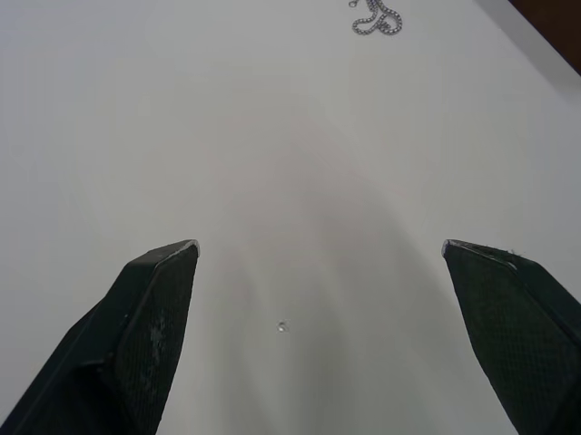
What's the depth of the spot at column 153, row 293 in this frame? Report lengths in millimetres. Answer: 69 millimetres
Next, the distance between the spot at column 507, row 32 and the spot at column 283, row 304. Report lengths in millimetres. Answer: 208 millimetres
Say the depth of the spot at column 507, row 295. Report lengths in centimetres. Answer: 7.2 centimetres
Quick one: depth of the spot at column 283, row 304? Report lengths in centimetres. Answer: 15.2 centimetres
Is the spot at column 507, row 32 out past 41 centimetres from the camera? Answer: nope
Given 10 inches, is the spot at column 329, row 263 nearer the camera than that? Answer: yep
